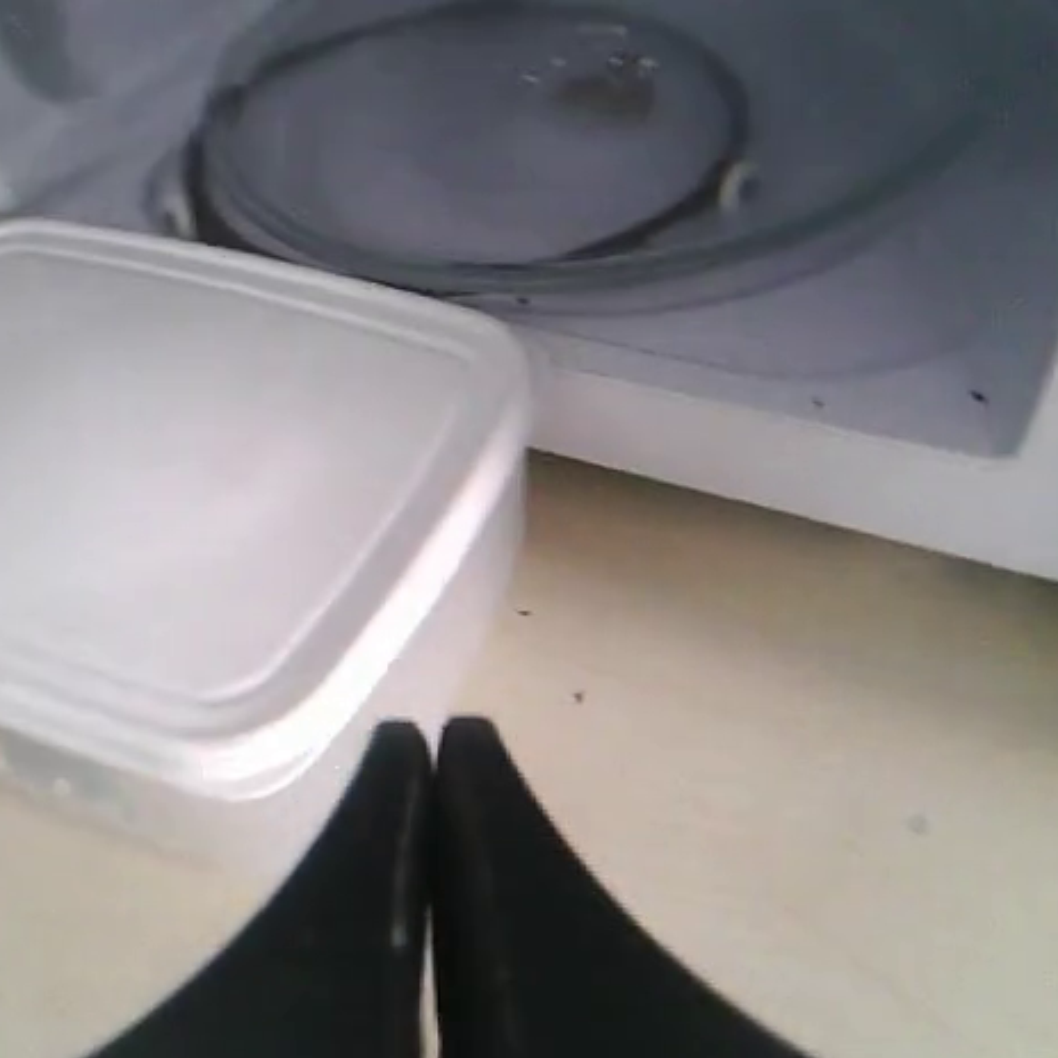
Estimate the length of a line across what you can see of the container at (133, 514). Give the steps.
Physical span ~ 14.0 cm
Edges: (35, 792), (178, 245)
Span in pixels = sqrt((178 - 35)**2 + (792 - 245)**2) = 565 px
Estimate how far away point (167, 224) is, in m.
0.350
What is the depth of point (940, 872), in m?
0.228
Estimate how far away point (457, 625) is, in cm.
26.4
